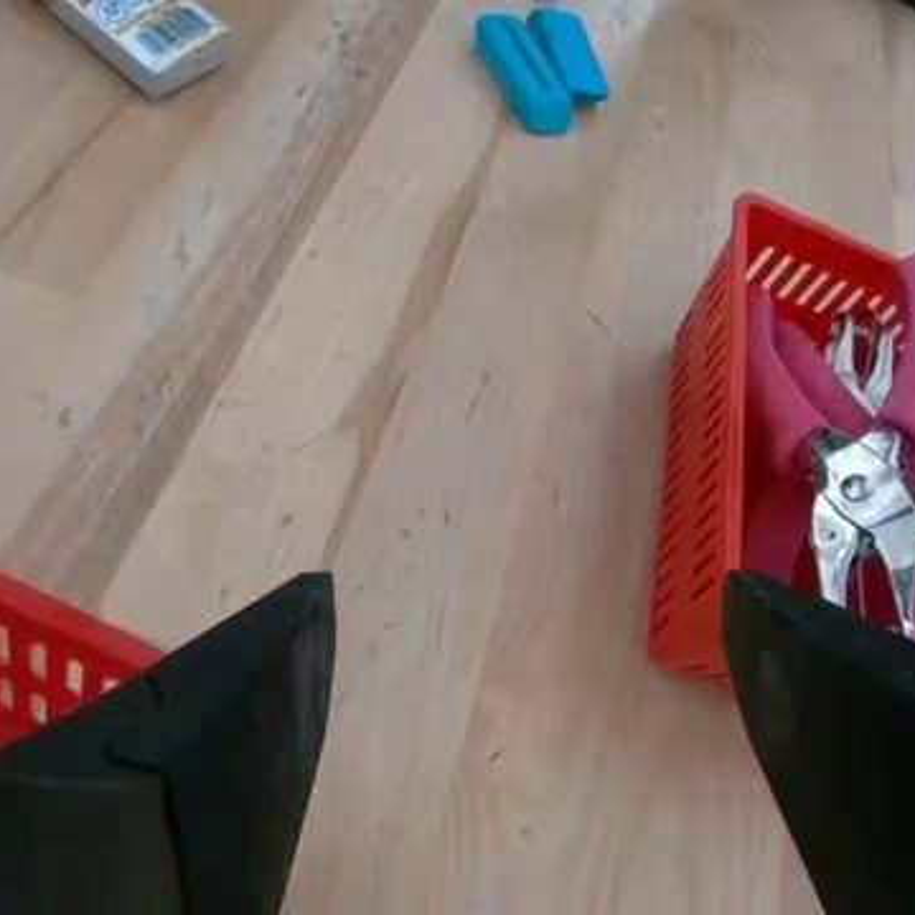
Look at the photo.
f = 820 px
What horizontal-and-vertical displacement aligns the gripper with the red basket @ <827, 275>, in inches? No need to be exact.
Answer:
Approximately 4 in right and 1 in up.
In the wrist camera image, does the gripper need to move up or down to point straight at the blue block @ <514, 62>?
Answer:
Head up to aim at the blue block @ <514, 62>.
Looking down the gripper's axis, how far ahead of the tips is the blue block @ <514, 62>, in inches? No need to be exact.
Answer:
11 in in the pointing direction.
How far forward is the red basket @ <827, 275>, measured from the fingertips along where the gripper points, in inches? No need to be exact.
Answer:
Around 7 in forward.
